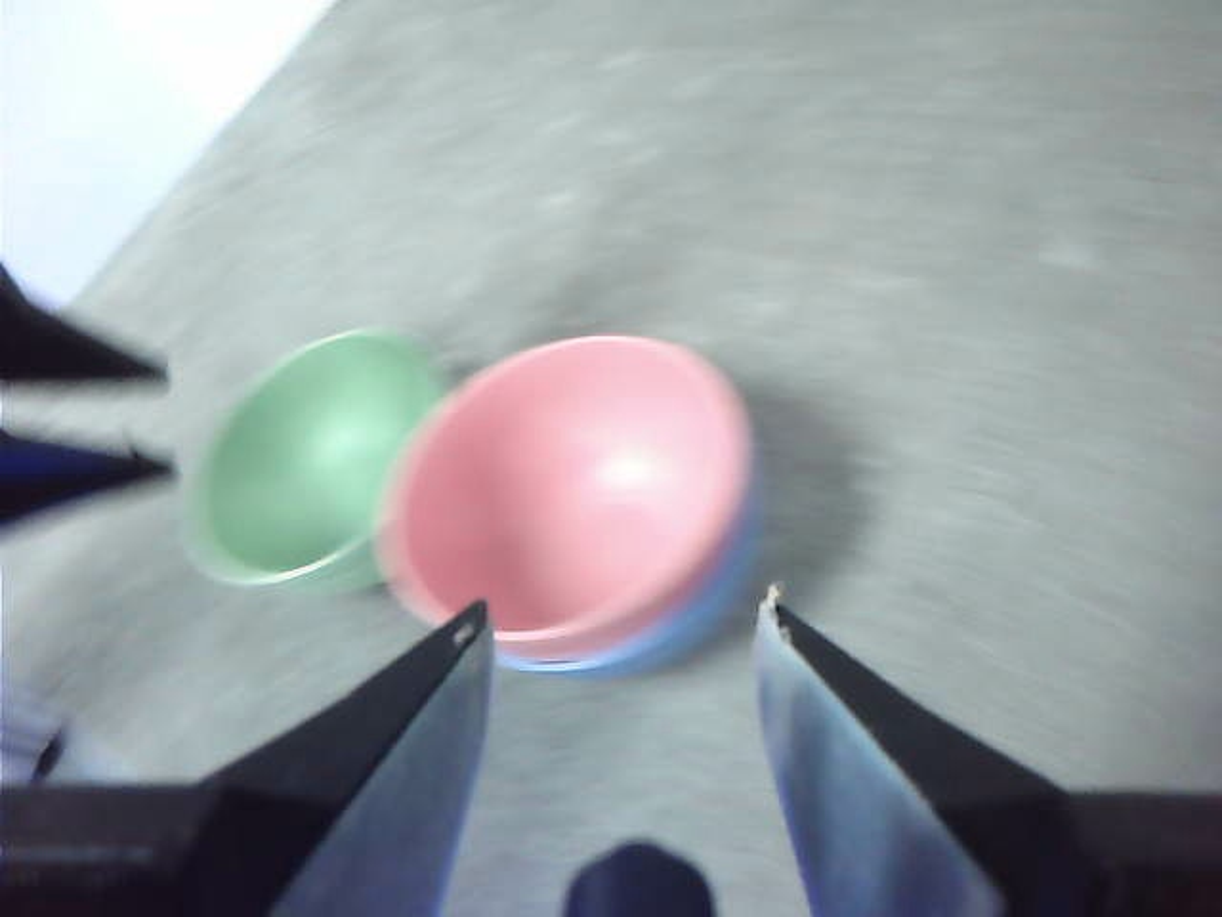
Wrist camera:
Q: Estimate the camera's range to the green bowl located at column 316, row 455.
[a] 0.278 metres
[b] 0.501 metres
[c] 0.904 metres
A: [b]
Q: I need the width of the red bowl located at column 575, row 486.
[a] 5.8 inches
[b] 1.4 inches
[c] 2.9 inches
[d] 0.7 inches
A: [a]
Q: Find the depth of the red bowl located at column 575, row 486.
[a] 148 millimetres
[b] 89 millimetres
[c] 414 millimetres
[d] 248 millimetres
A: [c]
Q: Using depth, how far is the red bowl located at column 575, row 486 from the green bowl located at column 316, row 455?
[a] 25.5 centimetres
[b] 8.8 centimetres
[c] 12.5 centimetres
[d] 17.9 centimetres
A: [d]
